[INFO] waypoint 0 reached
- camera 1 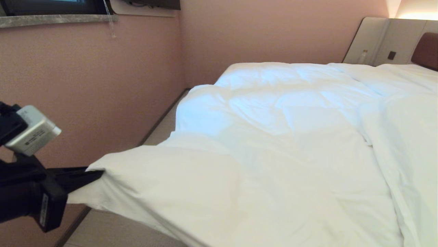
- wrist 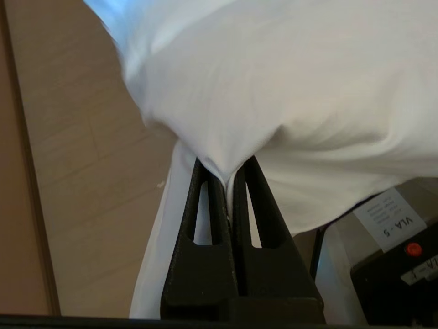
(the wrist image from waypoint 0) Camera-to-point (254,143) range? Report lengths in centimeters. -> 11.0cm
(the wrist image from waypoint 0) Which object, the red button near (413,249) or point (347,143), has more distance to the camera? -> the red button near (413,249)
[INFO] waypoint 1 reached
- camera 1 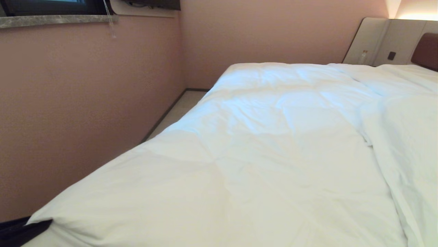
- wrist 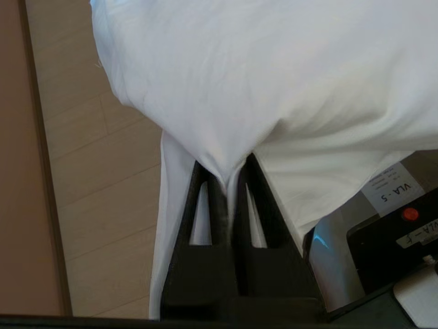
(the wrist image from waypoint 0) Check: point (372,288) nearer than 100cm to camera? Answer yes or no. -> yes
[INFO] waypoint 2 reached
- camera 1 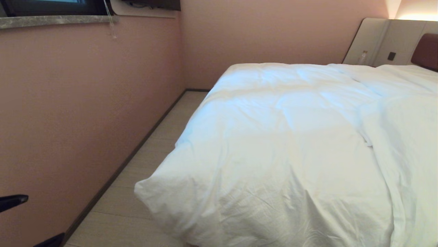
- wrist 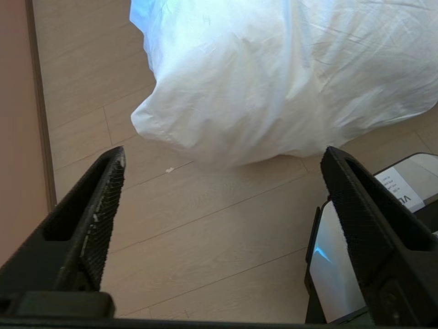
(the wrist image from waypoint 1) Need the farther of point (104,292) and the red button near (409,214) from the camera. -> point (104,292)
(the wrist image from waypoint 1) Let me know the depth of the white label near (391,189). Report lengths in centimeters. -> 67.3cm
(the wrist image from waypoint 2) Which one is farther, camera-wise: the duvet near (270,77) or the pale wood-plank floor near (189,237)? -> the pale wood-plank floor
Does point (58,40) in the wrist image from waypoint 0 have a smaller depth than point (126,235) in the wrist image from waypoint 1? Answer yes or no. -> no
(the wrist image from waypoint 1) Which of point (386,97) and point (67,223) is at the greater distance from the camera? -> point (67,223)
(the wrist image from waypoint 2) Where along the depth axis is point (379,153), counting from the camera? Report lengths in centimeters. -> 93.6cm
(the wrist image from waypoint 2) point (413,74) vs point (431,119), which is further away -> point (431,119)
